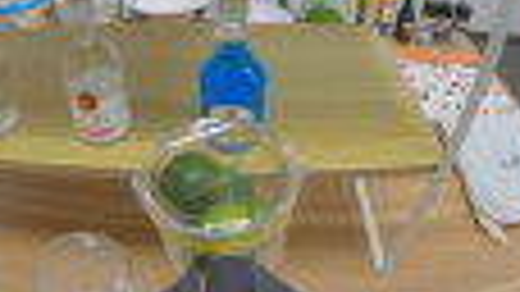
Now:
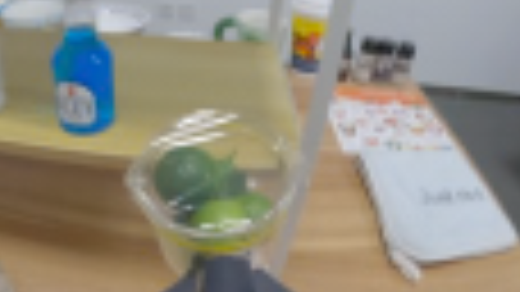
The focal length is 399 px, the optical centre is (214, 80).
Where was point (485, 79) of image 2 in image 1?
[515, 24]
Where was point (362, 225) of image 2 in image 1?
[451, 192]
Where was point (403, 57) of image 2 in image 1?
[461, 18]
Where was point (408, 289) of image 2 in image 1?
[494, 250]
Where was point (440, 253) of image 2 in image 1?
[518, 215]
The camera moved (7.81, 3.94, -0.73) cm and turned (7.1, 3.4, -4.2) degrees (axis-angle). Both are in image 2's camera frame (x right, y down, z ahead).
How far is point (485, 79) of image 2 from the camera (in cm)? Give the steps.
In image 1: (515, 24)
Lens distortion: too large to triangulate
Estimated depth ≈ 224.2 cm
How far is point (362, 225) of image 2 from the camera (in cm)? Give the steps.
In image 1: (451, 192)
Lens distortion: too large to triangulate
Estimated depth ≈ 39.6 cm
